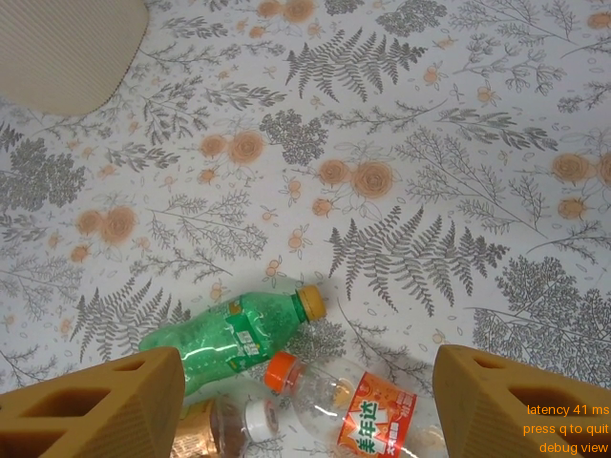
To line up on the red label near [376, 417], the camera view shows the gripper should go down.
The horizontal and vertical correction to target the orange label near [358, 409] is 4 cm to the right and 16 cm down.
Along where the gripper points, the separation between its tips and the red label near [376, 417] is 10 cm.
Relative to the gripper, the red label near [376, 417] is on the right.
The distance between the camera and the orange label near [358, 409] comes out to 26 cm.
